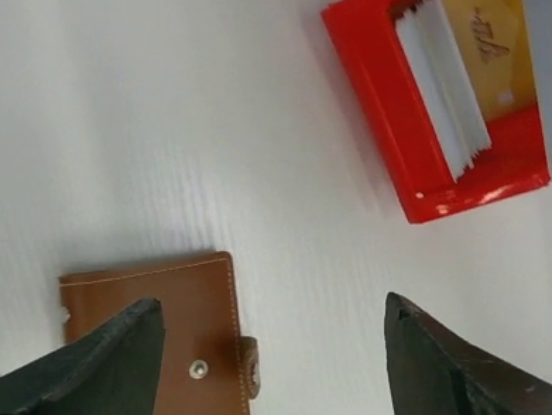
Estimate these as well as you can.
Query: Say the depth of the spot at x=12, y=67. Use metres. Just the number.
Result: 0.224
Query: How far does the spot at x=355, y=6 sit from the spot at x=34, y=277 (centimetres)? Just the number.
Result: 18.8
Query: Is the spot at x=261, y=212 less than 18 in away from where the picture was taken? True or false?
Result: True
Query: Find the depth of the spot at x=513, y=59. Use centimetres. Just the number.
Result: 33.4
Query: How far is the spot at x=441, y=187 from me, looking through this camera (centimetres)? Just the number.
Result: 28.6
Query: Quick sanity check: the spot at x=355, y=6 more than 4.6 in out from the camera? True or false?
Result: True
